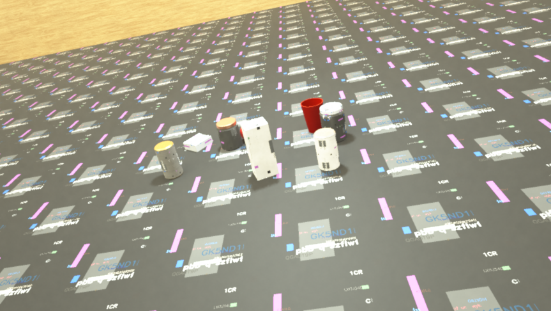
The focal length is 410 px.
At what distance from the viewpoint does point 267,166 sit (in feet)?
4.227

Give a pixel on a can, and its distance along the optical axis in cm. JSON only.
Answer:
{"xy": [168, 160], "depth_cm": 138.6}

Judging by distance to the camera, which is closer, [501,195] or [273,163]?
[501,195]

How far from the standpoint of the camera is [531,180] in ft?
3.384

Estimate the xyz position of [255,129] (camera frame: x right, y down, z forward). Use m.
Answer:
(-0.062, -0.078, 1.224)

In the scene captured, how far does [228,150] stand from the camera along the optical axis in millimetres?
1529

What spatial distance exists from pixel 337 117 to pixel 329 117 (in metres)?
0.026

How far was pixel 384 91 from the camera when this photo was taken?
1731 mm

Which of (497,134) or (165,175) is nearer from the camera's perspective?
(497,134)

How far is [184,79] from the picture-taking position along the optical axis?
254.7cm

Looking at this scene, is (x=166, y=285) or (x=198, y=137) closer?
(x=166, y=285)

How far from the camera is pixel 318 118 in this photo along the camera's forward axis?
58.33 inches

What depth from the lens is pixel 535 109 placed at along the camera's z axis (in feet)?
4.401

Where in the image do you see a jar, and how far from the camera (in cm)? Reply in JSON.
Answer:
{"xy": [229, 134], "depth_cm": 149.0}

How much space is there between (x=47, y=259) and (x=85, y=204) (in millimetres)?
267

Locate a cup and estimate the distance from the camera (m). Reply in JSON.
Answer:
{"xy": [312, 113], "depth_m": 1.467}

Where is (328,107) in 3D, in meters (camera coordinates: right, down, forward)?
(0.181, -0.165, 1.388)

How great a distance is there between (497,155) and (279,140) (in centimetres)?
72.3

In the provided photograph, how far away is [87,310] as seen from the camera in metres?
0.947

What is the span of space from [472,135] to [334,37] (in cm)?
162.6
